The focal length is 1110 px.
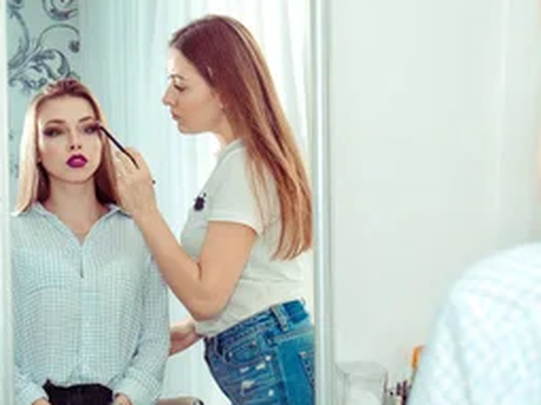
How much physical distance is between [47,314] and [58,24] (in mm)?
406

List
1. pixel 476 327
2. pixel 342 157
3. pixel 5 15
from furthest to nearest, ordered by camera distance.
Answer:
pixel 342 157
pixel 5 15
pixel 476 327

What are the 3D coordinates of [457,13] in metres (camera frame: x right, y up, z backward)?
(0.32, 0.32, -1.90)

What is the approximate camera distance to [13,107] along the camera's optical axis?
154cm

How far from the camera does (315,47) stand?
1.72m

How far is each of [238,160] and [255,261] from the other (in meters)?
0.16

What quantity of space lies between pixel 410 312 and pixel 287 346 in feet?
0.95

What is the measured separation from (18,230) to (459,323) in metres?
0.97

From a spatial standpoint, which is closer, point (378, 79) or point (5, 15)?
point (5, 15)

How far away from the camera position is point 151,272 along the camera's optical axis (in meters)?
1.61

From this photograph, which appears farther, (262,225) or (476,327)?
(262,225)

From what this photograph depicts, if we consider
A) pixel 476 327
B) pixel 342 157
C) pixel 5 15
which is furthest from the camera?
pixel 342 157

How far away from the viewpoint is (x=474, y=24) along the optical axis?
6.28 ft

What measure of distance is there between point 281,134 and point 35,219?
1.30 ft

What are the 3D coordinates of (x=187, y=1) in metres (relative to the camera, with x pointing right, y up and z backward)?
(-0.12, 0.29, -1.63)

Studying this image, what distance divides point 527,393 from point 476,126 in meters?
1.30

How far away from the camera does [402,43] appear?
1.87m

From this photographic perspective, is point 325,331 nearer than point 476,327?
No

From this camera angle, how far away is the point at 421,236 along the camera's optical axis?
191 centimetres

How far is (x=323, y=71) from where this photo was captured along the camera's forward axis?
1727 millimetres

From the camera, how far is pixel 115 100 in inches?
62.0

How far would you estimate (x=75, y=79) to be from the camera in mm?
1551

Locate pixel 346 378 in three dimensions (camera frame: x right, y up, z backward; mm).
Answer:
(123, -284, -1791)
